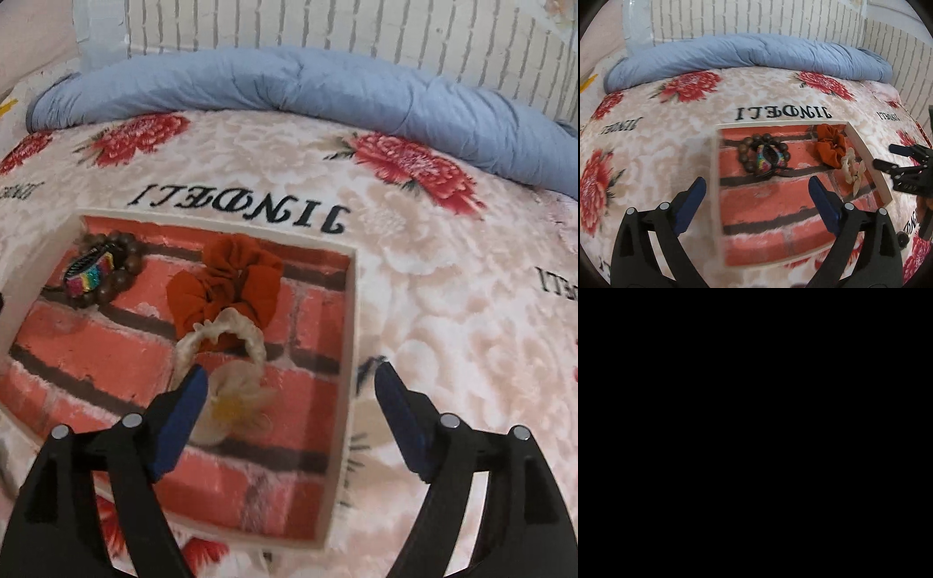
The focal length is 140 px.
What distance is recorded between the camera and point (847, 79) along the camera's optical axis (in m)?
0.636

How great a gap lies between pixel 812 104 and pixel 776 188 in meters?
0.294

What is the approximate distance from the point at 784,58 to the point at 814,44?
290mm

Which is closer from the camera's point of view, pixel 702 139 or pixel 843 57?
pixel 702 139

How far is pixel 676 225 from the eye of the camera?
5.9cm

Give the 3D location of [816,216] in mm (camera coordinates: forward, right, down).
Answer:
(176, 95, 119)

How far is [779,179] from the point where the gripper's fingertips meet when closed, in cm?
10.1

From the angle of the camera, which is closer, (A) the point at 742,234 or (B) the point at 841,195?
(A) the point at 742,234

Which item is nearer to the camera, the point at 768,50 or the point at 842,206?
the point at 842,206

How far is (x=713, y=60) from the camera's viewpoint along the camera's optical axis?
1.667 ft

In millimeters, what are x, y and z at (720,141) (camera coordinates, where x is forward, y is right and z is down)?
(263, -71, 0)

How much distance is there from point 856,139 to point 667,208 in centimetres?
37.5

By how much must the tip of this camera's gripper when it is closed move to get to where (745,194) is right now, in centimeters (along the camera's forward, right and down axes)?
(6.8, -1.7, 4.6)

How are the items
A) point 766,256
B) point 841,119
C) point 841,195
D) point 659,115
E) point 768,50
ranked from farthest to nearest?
point 768,50, point 841,119, point 659,115, point 841,195, point 766,256

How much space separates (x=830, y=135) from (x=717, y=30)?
985 millimetres

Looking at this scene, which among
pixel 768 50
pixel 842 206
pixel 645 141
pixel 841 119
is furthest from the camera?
pixel 768 50

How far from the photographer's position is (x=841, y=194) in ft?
0.660

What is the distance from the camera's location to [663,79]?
497 mm

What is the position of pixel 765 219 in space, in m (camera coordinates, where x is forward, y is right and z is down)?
(0.173, 0.012, 0.113)

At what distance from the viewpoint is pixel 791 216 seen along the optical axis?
0.177 meters

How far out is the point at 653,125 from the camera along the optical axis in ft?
0.945

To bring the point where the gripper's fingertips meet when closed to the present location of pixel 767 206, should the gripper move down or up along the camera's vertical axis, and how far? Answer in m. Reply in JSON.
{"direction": "down", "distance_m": 0.062}

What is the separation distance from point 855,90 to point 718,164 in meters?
0.759

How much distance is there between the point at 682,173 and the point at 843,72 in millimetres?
854

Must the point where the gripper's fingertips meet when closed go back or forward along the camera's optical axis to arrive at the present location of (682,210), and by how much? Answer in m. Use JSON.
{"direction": "back", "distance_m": 0.061}

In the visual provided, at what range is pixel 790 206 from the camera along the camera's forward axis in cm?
18.8

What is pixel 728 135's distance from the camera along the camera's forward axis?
266mm
